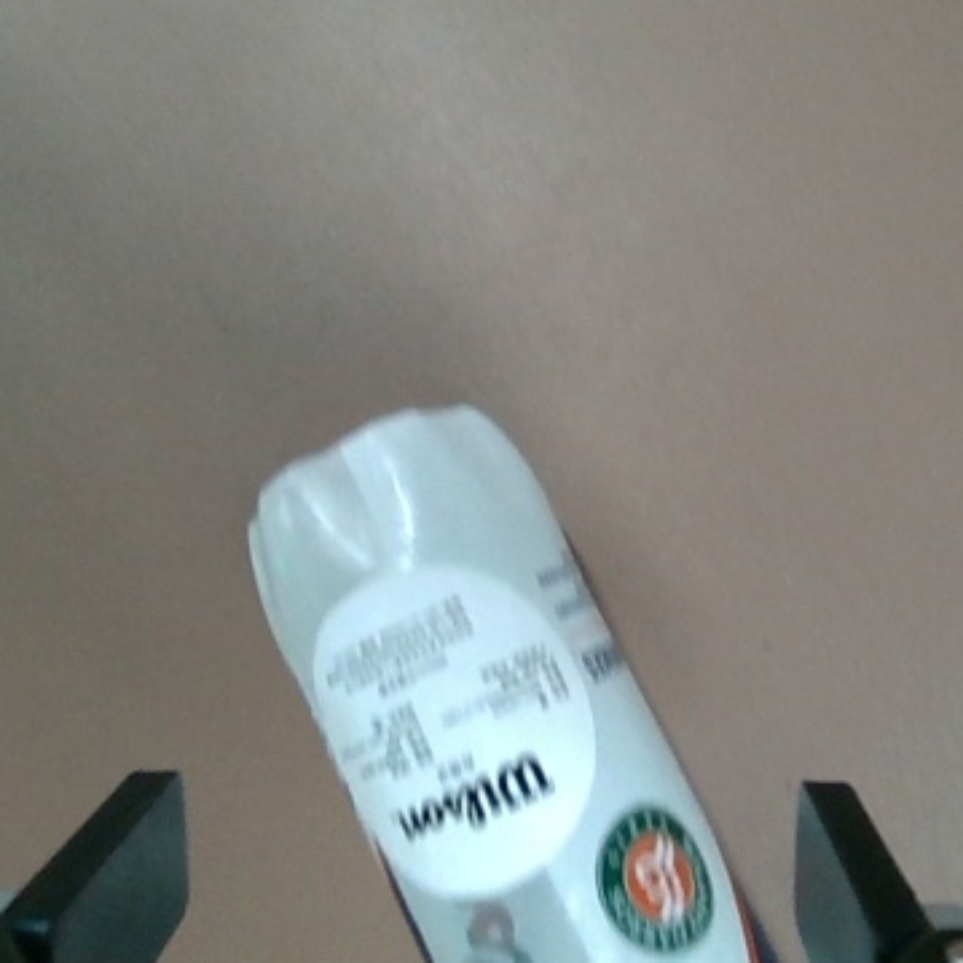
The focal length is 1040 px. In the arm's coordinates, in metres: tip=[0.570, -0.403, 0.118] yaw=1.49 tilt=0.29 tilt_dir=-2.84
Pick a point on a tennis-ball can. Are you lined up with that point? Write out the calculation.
Tennis-ball can: pixel (457, 709)
Where the gripper would land: (537, 795)
Error right in the picture ≈ -0.016 m
Error up in the picture ≈ 0.017 m
Picture right, in the arm's axes = (cos(yaw), sin(yaw)) = (cos(1.49), sin(1.49)) = (0.081, 0.997)
Picture up, in the arm's axes = (-sin(yaw), cos(yaw)) = (-0.997, 0.081)
Move = error right × picture right + error up × picture up = -0.016 × (0.081, 0.997) + 0.017 × (-0.997, 0.081) = (-0.018, -0.015) m
New position = tip + move = (0.570, -0.403) + (-0.018, -0.015) = (0.552, -0.418) m
Length of the move = √((-0.018)² + (-0.015)²) = 0.023 m
Lined up (within 0.02 m)? 0.023 ≥ 0.02, so no
